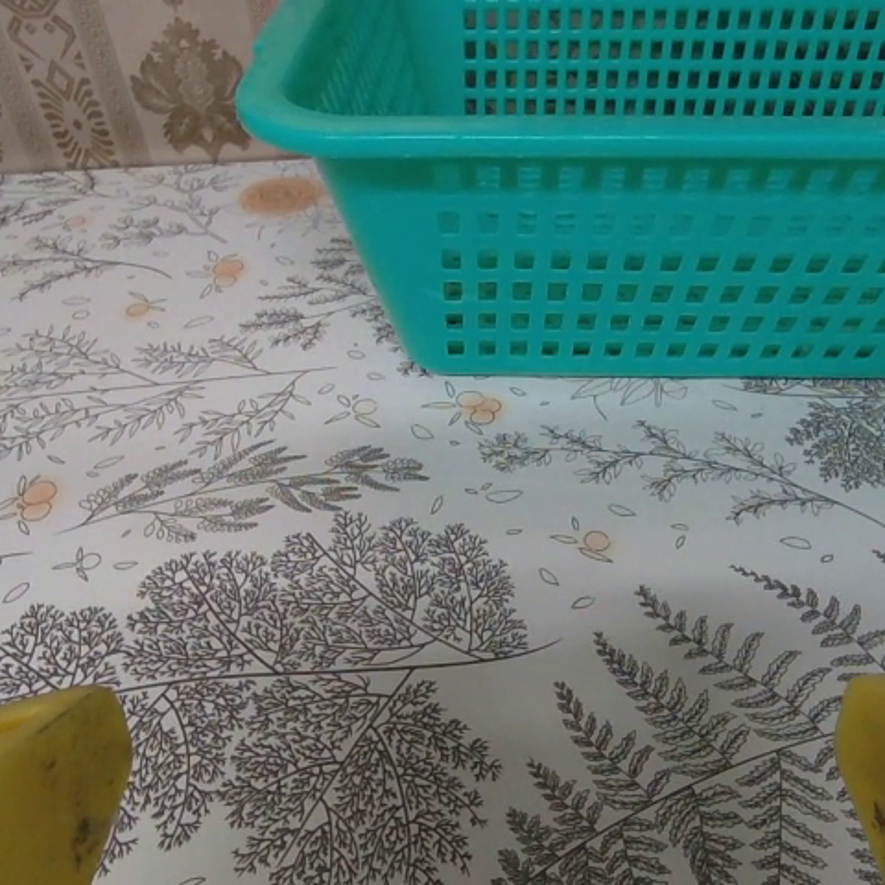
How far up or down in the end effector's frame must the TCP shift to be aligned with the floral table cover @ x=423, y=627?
Down: 5.5 cm
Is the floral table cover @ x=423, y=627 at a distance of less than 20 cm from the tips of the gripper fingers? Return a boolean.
True
